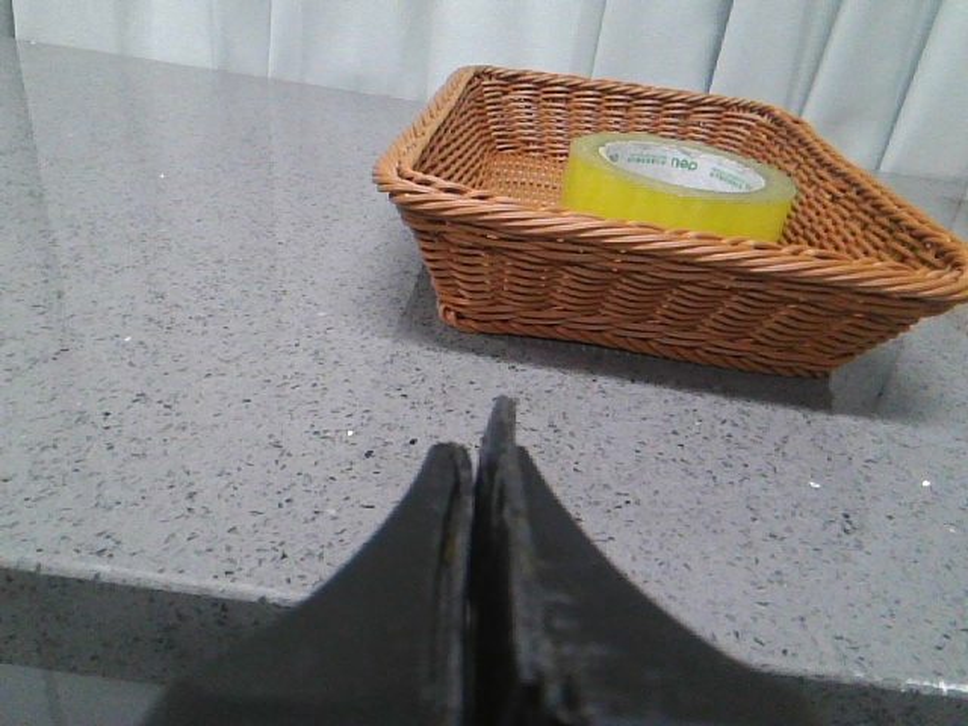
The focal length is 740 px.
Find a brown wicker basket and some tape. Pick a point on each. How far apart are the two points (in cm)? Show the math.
Brown wicker basket: at (862, 265), depth ≈ 26.2 cm
Tape: at (651, 192), depth ≈ 32.3 cm
Difference across the image ≈ 7.1 cm
Depth difference = 32.3 - 26.2 = 6.1 cm
Total distance = √(difference across the image² + depth difference²) = √(7.1² + 6.1²) = 9.4 cm
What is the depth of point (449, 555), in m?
0.09
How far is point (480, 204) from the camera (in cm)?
26.3
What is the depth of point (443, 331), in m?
0.32
